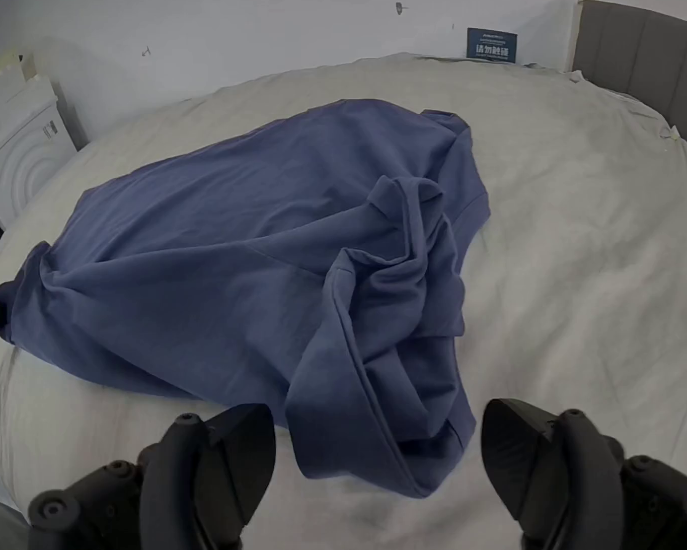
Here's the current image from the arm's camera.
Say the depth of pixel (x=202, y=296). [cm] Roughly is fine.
about 15 centimeters
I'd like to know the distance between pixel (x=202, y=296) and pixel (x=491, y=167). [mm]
about 269 millimeters
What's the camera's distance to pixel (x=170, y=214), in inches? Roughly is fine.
about 9 inches
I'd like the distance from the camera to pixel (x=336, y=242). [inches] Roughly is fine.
about 6 inches
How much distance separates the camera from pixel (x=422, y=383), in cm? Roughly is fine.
about 10 centimeters
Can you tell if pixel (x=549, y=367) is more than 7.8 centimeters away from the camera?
yes
